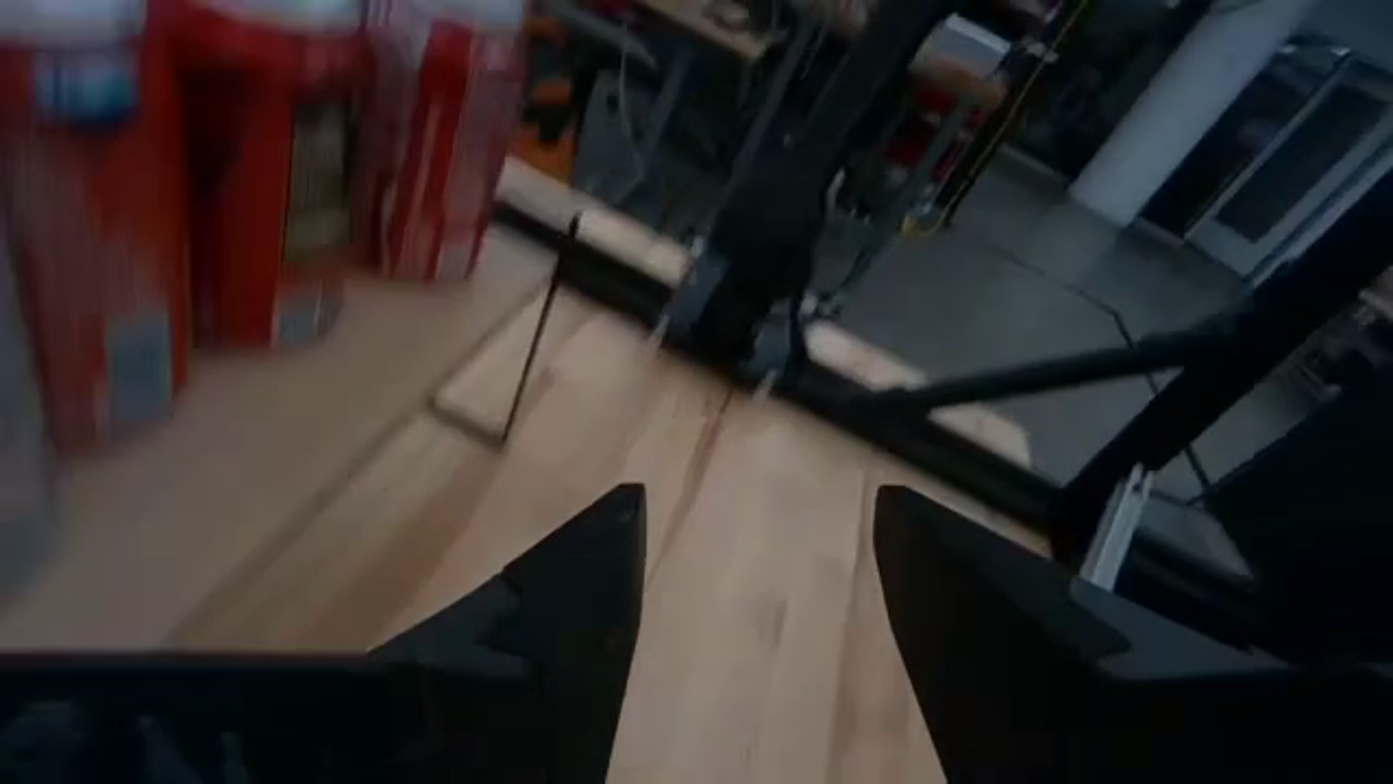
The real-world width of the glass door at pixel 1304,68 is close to 40.9 cm.
